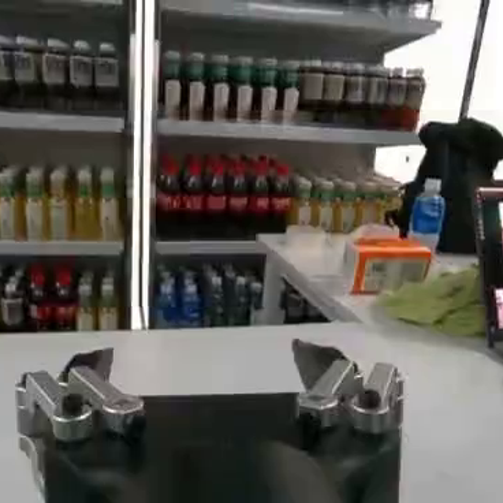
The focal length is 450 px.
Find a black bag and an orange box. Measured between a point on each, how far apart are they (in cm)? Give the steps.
Black bag: at (468, 146), depth ≈ 124.1 cm
Orange box: at (386, 261), depth ≈ 84.6 cm
Offset in the image plane ≈ 50.7 cm
Depth offset = 124.1 - 84.6 = 39.5 cm
Total distance = sqrt(offset in the image plane^2 + depth offset^2) = sqrt(50.7^2 + 39.5^2) = 64.3 cm
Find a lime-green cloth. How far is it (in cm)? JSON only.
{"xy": [440, 304], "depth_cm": 71.4}
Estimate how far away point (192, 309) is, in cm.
145.3
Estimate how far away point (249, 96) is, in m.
1.367
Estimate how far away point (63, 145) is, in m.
1.617
